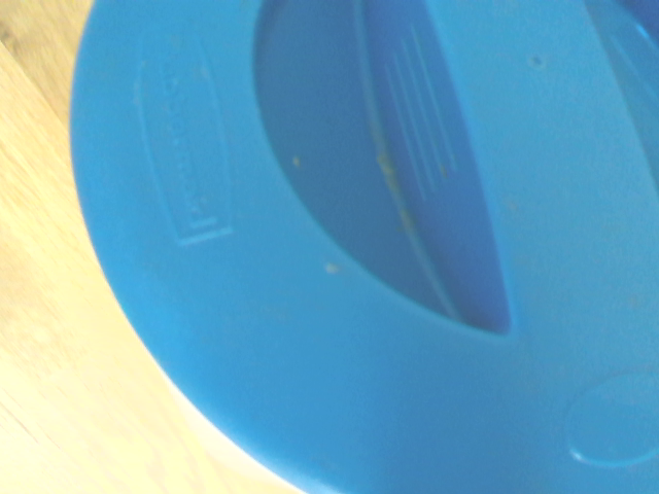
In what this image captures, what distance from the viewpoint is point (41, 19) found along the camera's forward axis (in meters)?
0.286

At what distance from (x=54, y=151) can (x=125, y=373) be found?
0.475 feet

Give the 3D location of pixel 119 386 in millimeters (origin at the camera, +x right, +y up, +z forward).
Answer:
(-129, -89, 386)

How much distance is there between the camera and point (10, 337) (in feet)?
1.149

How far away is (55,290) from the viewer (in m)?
0.344

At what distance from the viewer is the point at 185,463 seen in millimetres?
430

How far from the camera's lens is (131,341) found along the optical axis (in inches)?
14.80

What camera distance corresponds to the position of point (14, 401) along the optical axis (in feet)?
1.215

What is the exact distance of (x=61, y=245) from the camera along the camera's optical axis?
333 millimetres

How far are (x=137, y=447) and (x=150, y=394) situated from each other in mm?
44

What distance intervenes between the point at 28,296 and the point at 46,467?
0.423 feet

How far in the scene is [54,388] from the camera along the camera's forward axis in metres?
0.374

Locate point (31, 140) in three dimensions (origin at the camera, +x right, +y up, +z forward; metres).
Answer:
(-0.146, 0.049, 0.307)

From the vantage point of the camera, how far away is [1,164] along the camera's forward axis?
30.6 cm

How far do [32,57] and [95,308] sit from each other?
0.456ft

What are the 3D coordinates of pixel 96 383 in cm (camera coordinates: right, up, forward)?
(-14.2, -8.6, 38.0)
